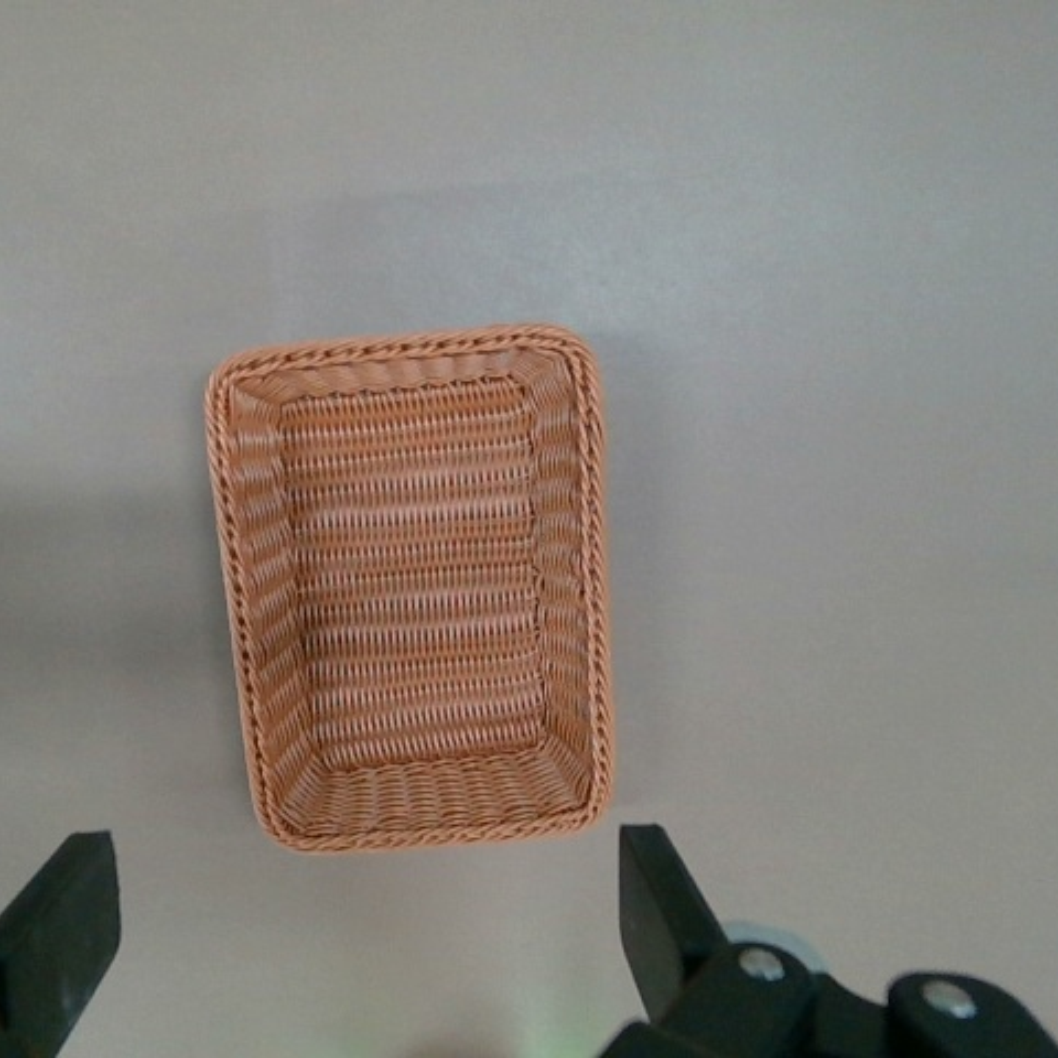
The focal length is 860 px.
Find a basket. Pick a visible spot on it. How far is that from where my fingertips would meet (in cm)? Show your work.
Where the fingertips would meet: pixel (370, 843), depth ≈ 16.4 cm
Basket: pixel (408, 483), depth ≈ 59.3 cm
Ahead = object depth − fingertip depth = 59.3 − 16.4 = 42.9 cm
Right of the fingertips ≈ -0.1 cm
Down from the fingertips ≈ -9.3 cm
Distance = √(ahead² + right² + down²) = √(42.9² + (-0.1)² + (-9.3)²) = 43.9 cm
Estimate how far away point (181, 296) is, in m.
0.573
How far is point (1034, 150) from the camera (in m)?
0.553
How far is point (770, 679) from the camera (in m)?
0.622
